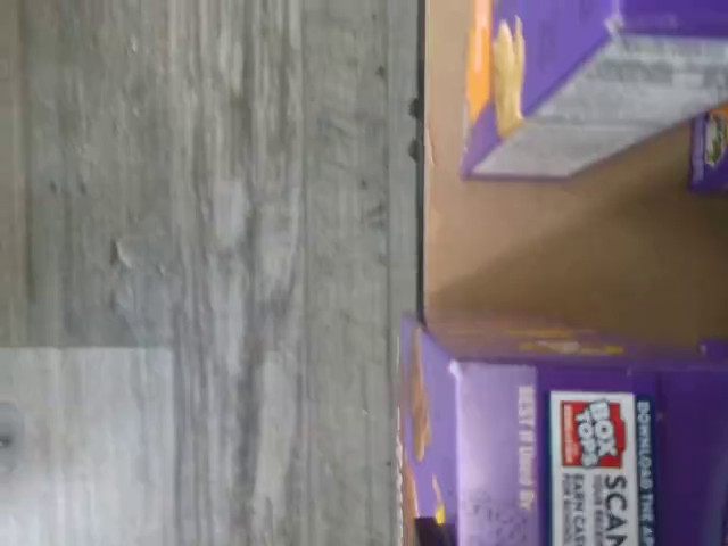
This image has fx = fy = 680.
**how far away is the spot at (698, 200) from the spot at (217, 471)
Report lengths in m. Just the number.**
0.289

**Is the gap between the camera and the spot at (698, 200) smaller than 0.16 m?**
nope

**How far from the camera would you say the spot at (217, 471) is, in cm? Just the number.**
39.2

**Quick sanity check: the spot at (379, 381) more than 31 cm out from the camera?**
yep

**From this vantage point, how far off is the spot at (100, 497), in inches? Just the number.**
15.4

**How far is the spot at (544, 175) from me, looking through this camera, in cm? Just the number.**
30.2

